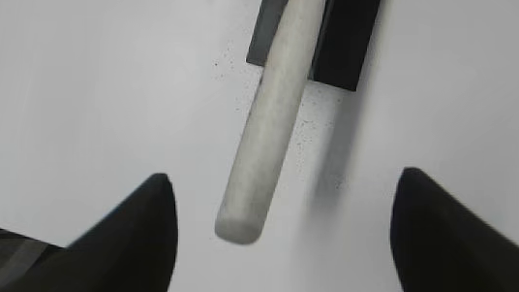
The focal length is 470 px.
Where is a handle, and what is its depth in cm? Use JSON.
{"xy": [253, 180], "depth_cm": 17.0}
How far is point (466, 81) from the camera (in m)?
0.308
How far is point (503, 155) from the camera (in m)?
0.308
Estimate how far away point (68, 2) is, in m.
0.326
